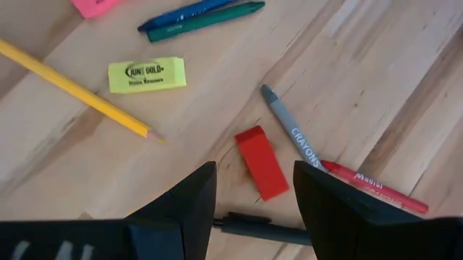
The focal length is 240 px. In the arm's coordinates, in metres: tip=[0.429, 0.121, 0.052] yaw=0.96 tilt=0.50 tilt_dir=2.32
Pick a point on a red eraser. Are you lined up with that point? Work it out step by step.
Red eraser: pixel (256, 150)
Where the gripper would land: (242, 166)
Error right in the image ≈ 0.008 m
Error up in the image ≈ 0.012 m
Image right, in the arm's axes = (cos(yaw), sin(yaw)) = (cos(0.96), sin(0.96)) = (0.574, 0.819)
Image up, in the arm's axes = (-sin(yaw), cos(yaw)) = (-0.819, 0.574)
Move = error right × image right + error up × image up = 0.008 × (0.574, 0.819) + 0.012 × (-0.819, 0.574) = (-0.005, 0.013) m
New position = tip + move = (0.429, 0.121) + (-0.005, 0.013) = (0.424, 0.134) m
Distance to move = √((-0.005)² + 0.013²) = 0.014 m
Lined up (within 0.02 m)? 0.014 < 0.02, so yes
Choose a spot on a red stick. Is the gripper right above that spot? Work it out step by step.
Red stick: pixel (356, 178)
Where the gripper would land: (242, 166)
Error right in the image ≈ 0.085 m
Error up in the image ≈ -0.008 m
Image right, in the arm's axes = (cos(yaw), sin(yaw)) = (cos(0.96), sin(0.96)) = (0.574, 0.819)
Image up, in the arm's axes = (-sin(yaw), cos(yaw)) = (-0.819, 0.574)
Move = error right × image right + error up × image up = 0.085 × (0.574, 0.819) + (-0.008) × (-0.819, 0.574) = (0.055, 0.065) m
New position = tip + move = (0.429, 0.121) + (0.055, 0.065) = (0.484, 0.186) m
Distance to move = √(0.055² + 0.065²) = 0.085 m
Lined up (within 0.02 m)? 0.085 ≥ 0.02, so no
